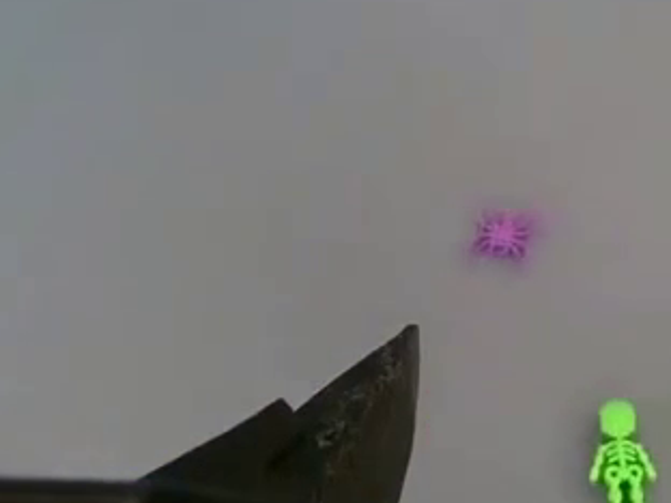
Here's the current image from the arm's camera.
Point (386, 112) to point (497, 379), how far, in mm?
~124 millimetres
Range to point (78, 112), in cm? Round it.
~34 centimetres
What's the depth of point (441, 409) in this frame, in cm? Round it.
~23 centimetres
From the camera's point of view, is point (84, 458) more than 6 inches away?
Yep
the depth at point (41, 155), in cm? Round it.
~33 centimetres
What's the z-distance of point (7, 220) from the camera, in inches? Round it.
~13 inches
